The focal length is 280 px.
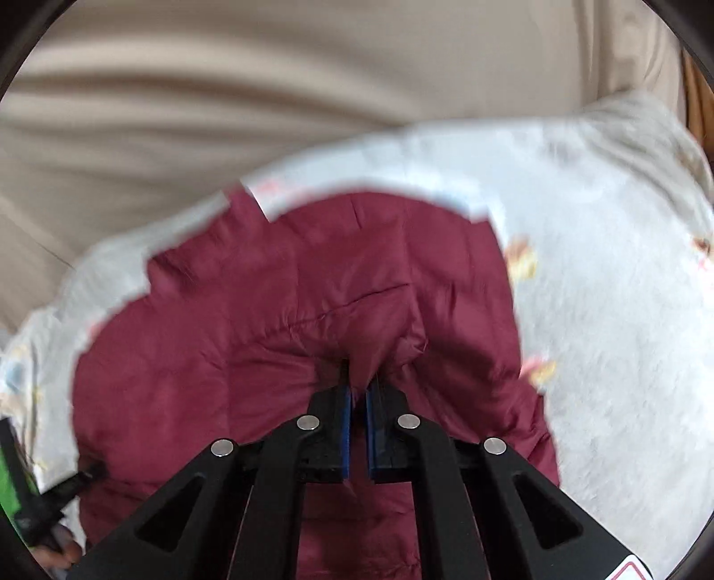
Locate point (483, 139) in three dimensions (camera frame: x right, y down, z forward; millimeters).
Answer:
(159, -206, 282)

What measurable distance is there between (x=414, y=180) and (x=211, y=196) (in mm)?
272

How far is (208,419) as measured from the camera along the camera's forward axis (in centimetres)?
16.0

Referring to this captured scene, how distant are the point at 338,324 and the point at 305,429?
9.2 centimetres

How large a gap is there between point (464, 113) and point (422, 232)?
260mm

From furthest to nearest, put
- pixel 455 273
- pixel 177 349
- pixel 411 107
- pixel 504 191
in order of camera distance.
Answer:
pixel 411 107
pixel 504 191
pixel 177 349
pixel 455 273

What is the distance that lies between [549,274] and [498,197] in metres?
0.095

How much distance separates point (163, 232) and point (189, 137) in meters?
0.178

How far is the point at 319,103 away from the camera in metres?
0.255

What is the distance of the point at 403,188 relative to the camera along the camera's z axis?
259 mm

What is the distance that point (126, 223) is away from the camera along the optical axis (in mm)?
306

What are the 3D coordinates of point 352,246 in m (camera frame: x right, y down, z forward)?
(-0.004, -0.037, 0.185)

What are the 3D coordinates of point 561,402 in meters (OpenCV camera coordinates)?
(0.135, 0.067, 0.138)

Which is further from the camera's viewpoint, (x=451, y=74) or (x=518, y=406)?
(x=451, y=74)

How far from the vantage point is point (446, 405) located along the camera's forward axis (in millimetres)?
141

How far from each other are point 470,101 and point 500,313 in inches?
12.21

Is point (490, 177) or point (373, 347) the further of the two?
point (490, 177)

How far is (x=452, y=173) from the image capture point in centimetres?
25.8

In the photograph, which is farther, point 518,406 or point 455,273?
point 455,273

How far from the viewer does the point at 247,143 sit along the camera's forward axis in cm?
27.6

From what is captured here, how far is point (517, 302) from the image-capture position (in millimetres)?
182

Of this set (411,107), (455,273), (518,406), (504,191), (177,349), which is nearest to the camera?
(518,406)

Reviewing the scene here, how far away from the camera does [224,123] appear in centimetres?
23.9
